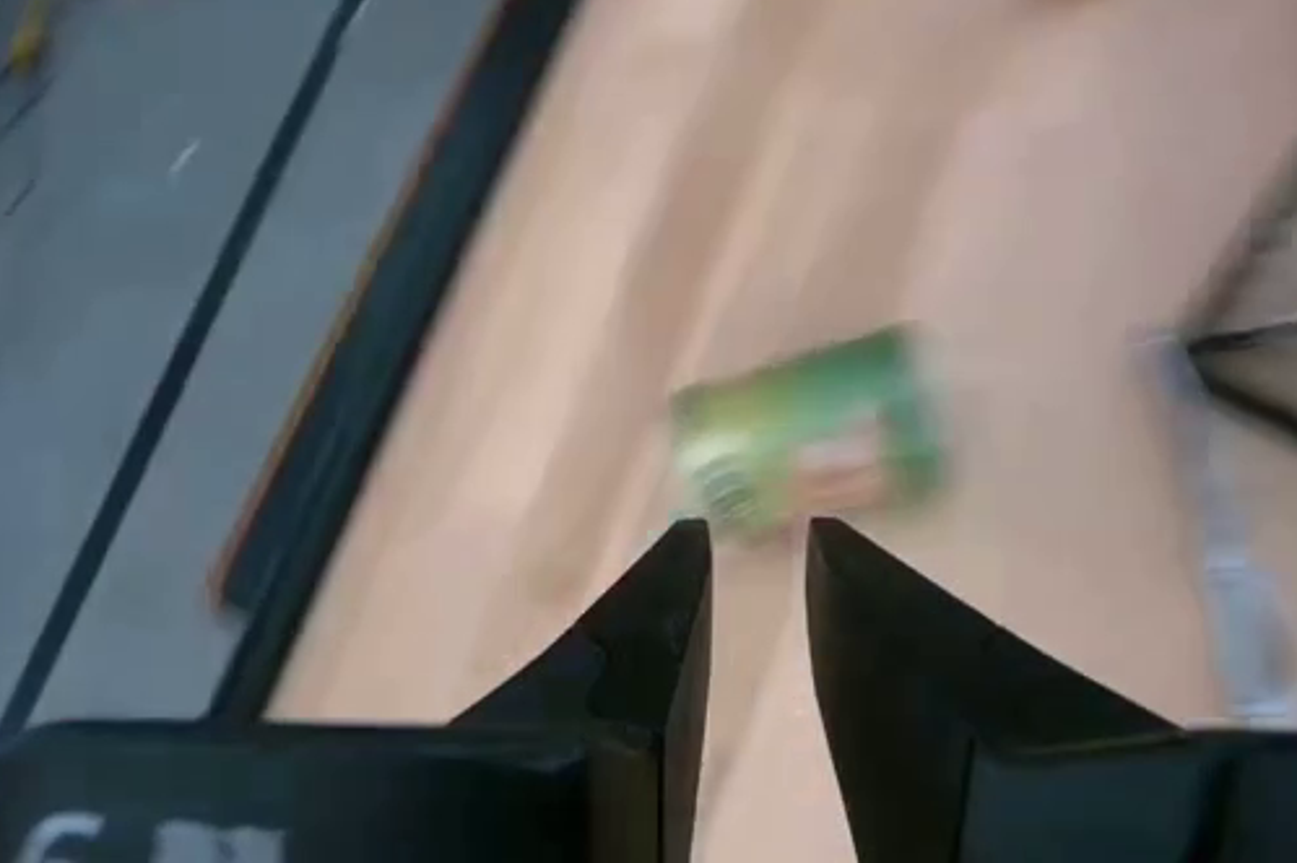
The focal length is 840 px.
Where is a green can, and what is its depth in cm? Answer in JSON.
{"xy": [812, 435], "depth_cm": 31.6}
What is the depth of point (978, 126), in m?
0.401
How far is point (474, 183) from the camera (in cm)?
47.9
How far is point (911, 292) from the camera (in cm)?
38.9
